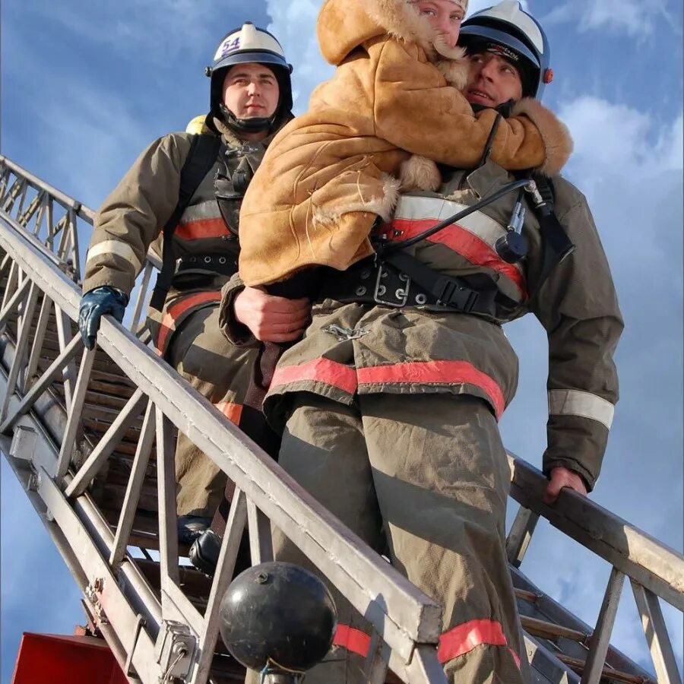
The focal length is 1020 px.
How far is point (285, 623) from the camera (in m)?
1.83
